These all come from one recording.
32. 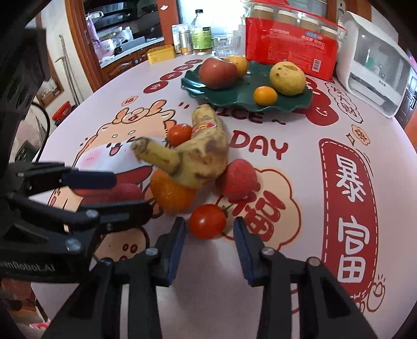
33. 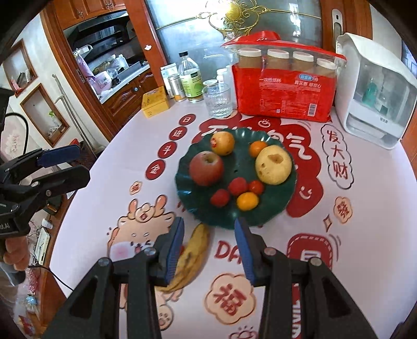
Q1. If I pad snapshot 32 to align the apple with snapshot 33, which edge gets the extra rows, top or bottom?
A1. Top.

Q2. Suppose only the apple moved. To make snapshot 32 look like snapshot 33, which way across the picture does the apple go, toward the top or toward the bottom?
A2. Toward the bottom.

